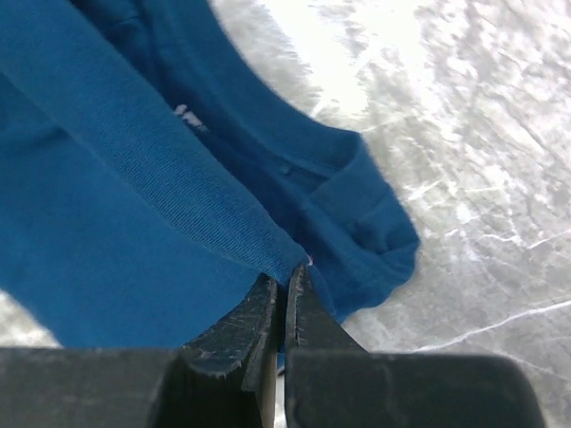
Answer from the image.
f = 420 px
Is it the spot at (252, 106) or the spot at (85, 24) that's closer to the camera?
The spot at (85, 24) is in front.
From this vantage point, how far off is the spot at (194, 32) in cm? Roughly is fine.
Estimated at 21 centimeters.
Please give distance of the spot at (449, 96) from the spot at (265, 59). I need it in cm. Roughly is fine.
roughly 9 centimeters
